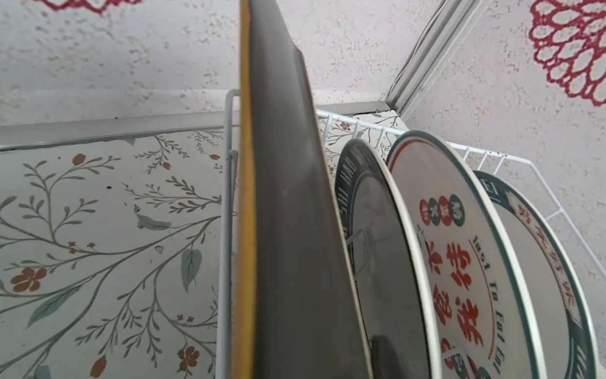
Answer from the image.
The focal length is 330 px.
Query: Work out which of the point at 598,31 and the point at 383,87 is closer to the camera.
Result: The point at 598,31.
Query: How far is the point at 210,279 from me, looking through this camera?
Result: About 10.6 inches.
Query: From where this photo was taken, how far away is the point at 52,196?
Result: About 10.6 inches.
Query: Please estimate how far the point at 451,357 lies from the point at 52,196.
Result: About 12.0 inches.
